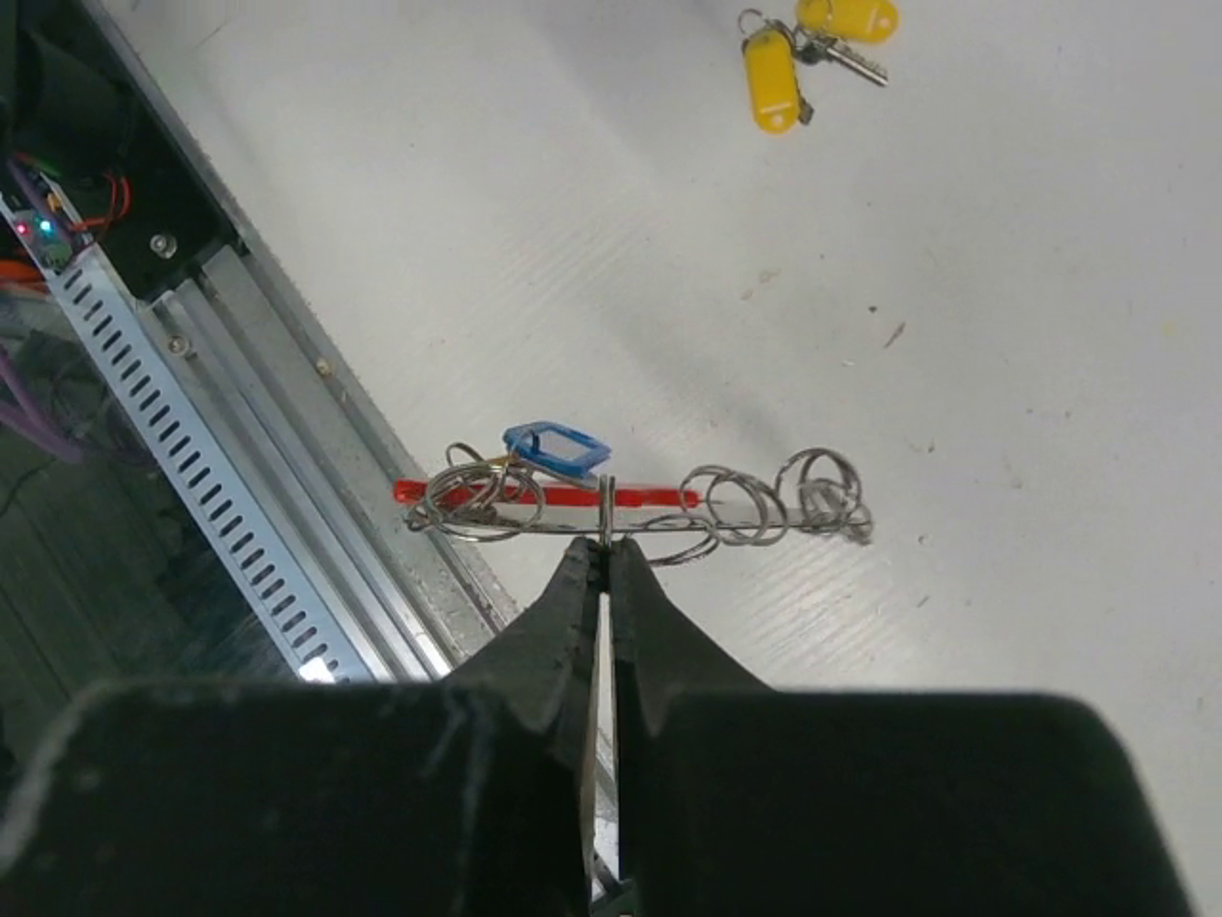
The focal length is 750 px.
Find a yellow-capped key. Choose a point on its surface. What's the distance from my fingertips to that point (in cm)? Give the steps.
Where the fingertips would meet: at (606, 552), depth ≈ 14.9 cm
Yellow-capped key: at (778, 104), depth ≈ 36.1 cm
Forward = object depth − fingertip depth = 36.1 − 14.9 = 21.2 cm
Right of the fingertips ≈ 8.2 cm
Down from the fingertips ≈ -19.3 cm
Distance = √(forward² + right² + down²) = √(21.2² + 8.2² + (-19.3)²) = 29.8 cm
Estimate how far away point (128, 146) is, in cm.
41.1
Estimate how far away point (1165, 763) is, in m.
0.34
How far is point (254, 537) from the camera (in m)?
0.41
